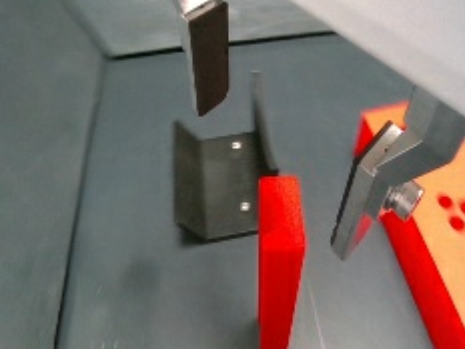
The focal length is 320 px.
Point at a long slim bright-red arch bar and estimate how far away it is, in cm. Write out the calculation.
Location: (281, 245)
Opposite edges: (259, 271), (299, 271)
Size in the image = 299 - 259 = 40 px
Real size ≈ 2.3 cm
Depth = focal length · real size / size in the image = 320 · 2.3 / 40 = 18.4 cm
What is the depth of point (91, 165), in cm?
40.4
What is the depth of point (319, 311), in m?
0.310
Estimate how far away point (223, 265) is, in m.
0.335
